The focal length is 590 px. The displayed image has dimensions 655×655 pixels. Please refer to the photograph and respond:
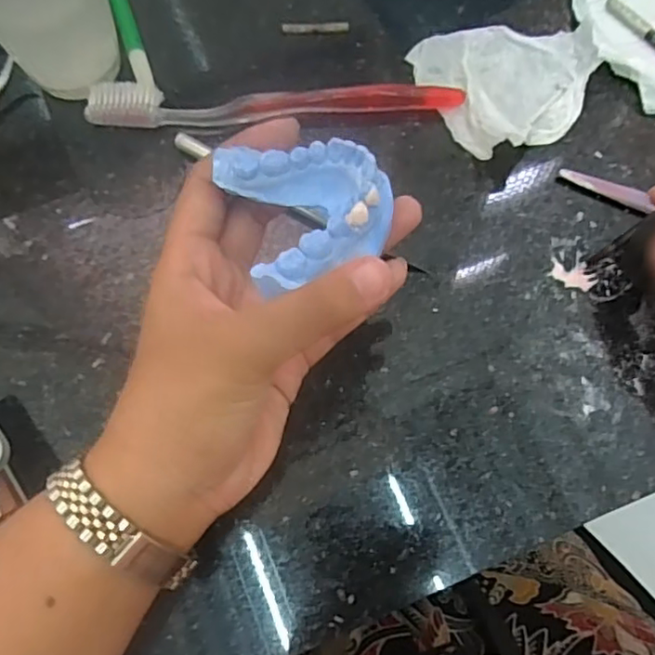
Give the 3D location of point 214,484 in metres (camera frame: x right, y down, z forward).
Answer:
(-0.039, 0.055, 0.203)

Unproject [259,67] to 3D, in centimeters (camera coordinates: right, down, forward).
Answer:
(-3.6, -13.7, 33.0)

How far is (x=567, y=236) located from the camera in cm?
29.2

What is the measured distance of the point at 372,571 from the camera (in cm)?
23.8

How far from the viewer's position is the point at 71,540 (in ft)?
0.609

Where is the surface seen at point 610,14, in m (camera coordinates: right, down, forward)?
(0.152, -0.167, 0.332)

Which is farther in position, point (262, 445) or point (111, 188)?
point (111, 188)

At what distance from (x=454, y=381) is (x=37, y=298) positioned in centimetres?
19.8

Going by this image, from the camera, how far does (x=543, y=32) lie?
33.1 centimetres

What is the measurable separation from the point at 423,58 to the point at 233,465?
0.240m

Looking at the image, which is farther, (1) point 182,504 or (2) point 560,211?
(2) point 560,211

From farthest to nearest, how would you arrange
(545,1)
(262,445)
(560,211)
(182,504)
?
(545,1) > (560,211) > (262,445) > (182,504)

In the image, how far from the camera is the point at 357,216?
199 mm

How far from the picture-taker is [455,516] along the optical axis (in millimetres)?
246

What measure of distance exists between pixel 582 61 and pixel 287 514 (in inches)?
10.76

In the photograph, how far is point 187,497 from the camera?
198 mm

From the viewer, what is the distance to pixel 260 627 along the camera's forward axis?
23.1 cm

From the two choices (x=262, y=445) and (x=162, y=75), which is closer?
(x=262, y=445)

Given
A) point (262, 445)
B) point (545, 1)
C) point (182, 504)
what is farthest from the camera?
point (545, 1)

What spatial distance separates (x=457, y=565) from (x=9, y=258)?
0.249 metres

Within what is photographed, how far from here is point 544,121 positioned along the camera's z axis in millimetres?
311

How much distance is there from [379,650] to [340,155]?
0.271 meters

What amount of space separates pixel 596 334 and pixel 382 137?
14.4 centimetres
